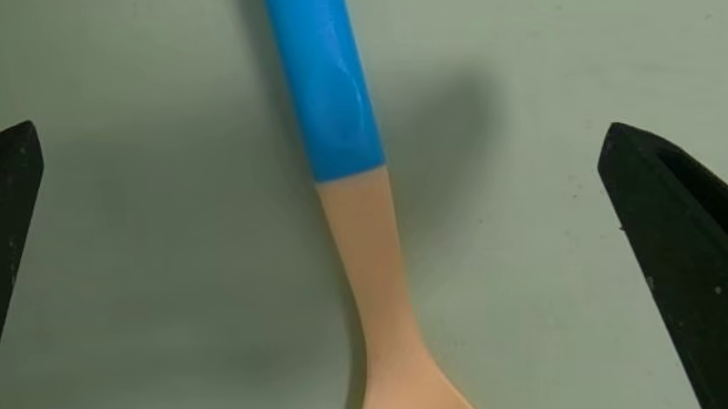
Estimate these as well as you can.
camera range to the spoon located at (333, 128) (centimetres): 14
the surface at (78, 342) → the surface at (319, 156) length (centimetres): 7
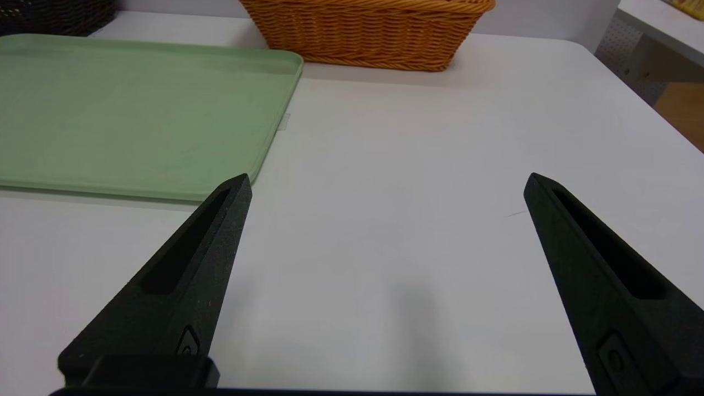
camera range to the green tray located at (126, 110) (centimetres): 35
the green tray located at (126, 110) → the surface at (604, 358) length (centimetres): 40
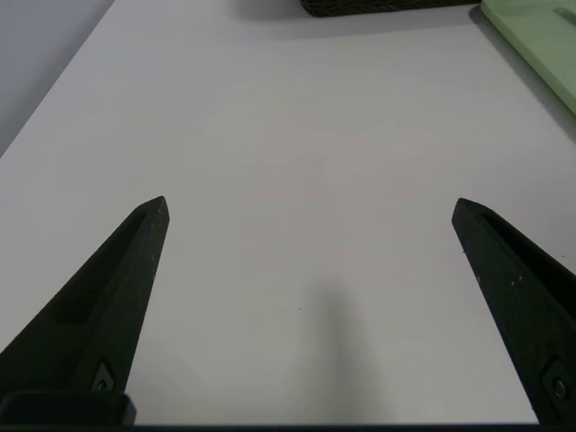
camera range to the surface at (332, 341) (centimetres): 18
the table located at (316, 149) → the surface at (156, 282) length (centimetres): 14
